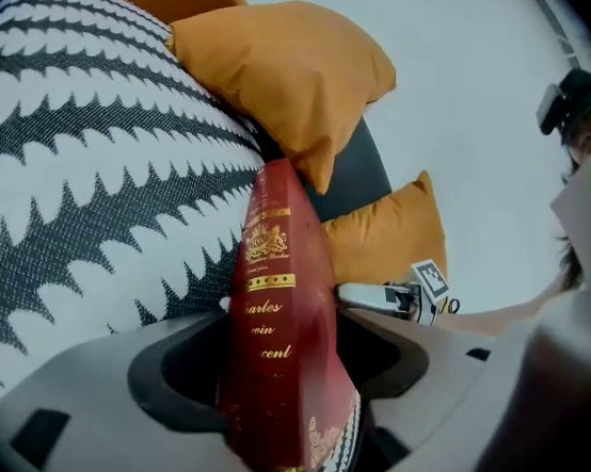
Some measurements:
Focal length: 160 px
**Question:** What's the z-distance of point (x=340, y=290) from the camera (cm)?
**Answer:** 18.5 cm

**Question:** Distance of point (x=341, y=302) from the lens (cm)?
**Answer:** 17.7 cm

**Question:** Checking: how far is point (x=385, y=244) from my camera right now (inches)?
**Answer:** 12.7 in

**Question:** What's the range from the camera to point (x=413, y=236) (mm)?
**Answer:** 326 mm

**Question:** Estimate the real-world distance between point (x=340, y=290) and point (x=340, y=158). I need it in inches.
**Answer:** 13.7 in

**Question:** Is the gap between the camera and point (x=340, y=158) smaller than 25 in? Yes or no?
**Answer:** yes

